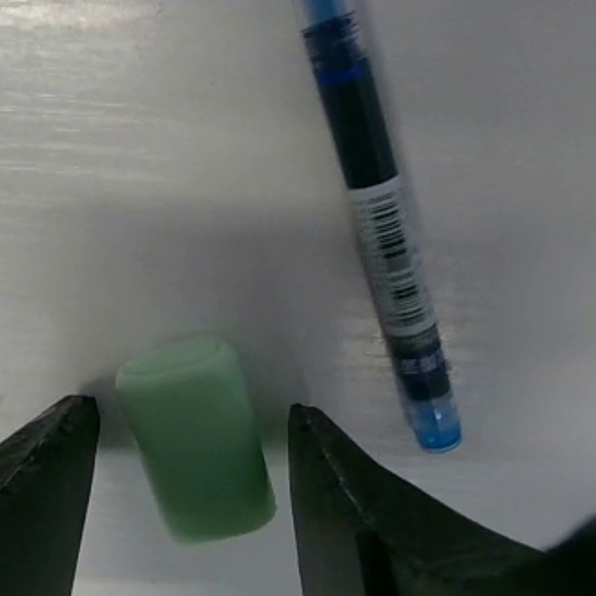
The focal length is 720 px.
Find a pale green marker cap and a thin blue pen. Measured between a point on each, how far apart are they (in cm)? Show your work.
Pale green marker cap: pixel (195, 436), depth ≈ 13.3 cm
Thin blue pen: pixel (363, 166), depth ≈ 12.5 cm
Gap in the image plane ≈ 5.6 cm
Depth gap = 13.3 - 12.5 = 0.8 cm
Total distance = √(gap in the image plane² + depth gap²) = √(5.6² + 0.8²) = 5.7 cm
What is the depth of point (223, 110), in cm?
12.6
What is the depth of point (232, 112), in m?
0.126
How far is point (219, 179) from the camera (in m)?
0.131
